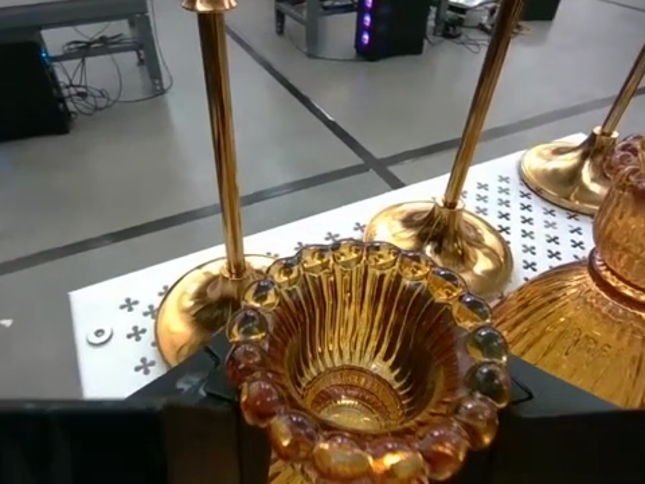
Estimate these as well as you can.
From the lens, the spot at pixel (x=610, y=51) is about 10 feet away.
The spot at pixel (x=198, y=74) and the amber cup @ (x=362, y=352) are 10 feet apart.
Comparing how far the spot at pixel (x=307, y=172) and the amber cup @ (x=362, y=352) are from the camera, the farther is the spot at pixel (x=307, y=172).
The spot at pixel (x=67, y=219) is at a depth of 6 feet.
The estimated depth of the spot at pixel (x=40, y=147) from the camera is 7 feet.
